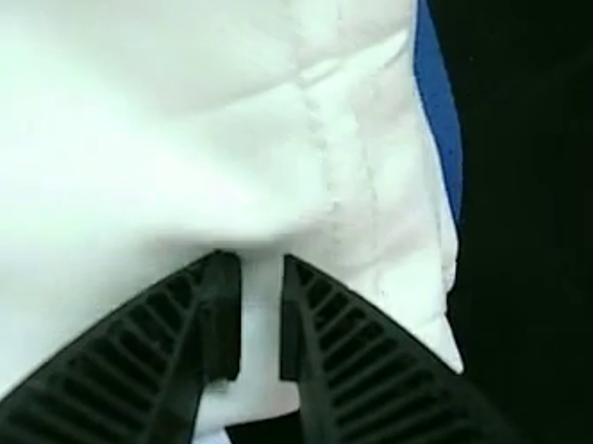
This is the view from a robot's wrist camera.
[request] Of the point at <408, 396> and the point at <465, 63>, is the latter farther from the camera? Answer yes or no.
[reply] Yes.
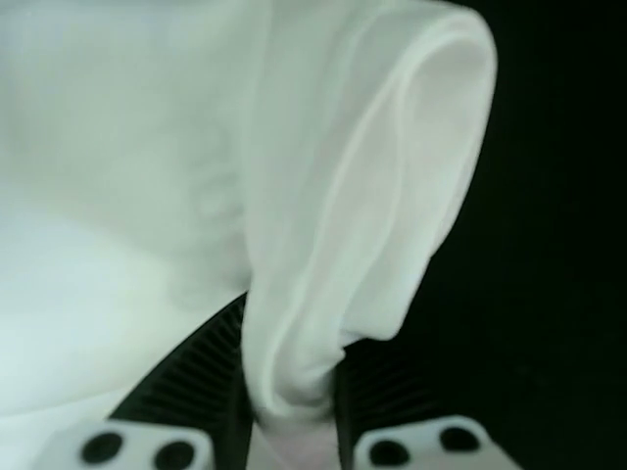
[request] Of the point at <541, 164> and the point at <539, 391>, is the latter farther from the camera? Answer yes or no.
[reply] Yes.
